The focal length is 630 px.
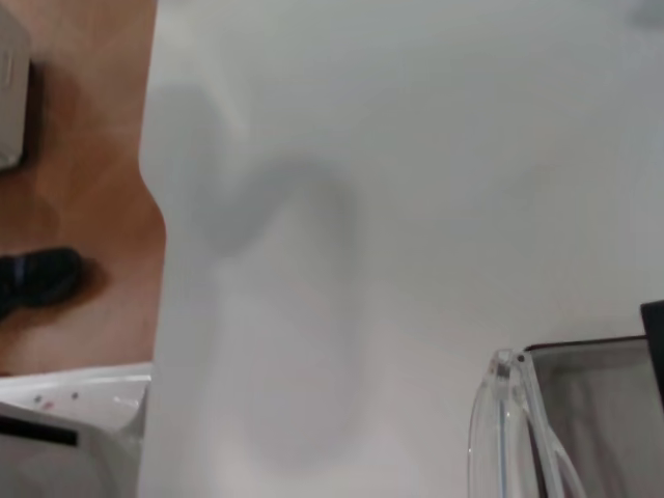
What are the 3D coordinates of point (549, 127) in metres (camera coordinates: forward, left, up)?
(0.373, -0.124, 0.074)

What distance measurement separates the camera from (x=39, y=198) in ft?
4.940

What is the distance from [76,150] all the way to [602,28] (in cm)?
140.0

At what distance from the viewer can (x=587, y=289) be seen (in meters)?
0.333

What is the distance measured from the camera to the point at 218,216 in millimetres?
382

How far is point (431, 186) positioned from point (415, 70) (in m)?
0.084

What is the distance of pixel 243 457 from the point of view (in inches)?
12.88

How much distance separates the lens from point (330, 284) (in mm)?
356

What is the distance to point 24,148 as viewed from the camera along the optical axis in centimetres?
156.9

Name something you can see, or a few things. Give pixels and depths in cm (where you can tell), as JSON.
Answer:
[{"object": "case", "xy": [607, 410], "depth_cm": 30.2}, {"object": "wooden floor", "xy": [73, 198], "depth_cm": 148.7}, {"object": "glasses", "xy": [507, 437]}]

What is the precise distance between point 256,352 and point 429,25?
239 millimetres

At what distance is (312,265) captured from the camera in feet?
1.187

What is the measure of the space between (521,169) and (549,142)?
24 mm

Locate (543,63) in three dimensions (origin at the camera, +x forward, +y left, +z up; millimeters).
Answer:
(391, -126, 116)

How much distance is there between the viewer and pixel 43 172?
60.39 inches

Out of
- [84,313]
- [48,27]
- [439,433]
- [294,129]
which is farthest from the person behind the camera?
[48,27]

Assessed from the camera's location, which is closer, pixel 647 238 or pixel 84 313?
pixel 647 238

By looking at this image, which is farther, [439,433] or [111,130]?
[111,130]
